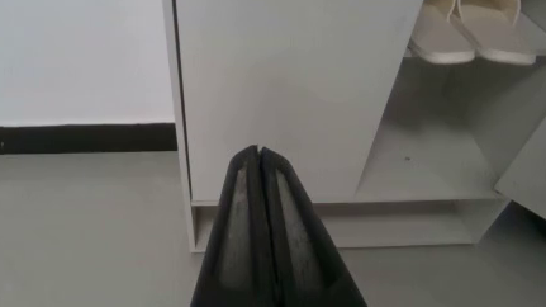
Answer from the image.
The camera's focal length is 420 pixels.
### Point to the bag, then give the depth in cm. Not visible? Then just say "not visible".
not visible

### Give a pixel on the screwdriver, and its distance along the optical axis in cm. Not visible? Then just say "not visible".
not visible

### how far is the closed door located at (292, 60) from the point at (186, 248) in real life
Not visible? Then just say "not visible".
Just about 38.1 centimeters.

